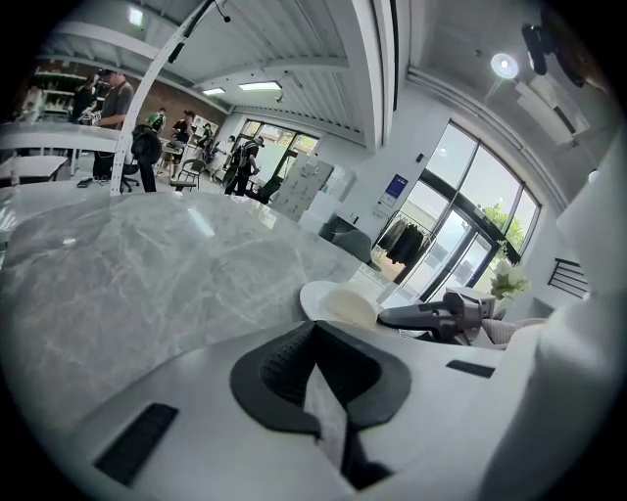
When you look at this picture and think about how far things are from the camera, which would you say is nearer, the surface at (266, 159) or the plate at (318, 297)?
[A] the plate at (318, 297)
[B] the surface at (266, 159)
[A] the plate at (318, 297)
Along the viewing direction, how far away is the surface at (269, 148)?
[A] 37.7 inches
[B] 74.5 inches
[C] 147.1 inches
[C] 147.1 inches
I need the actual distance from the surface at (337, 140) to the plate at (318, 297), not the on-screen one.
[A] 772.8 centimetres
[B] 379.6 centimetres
[B] 379.6 centimetres
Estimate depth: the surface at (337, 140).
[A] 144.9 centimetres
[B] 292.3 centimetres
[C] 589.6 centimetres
[B] 292.3 centimetres
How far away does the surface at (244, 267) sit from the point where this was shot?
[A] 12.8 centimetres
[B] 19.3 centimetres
[B] 19.3 centimetres
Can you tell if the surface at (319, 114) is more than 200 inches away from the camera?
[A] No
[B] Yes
[A] No
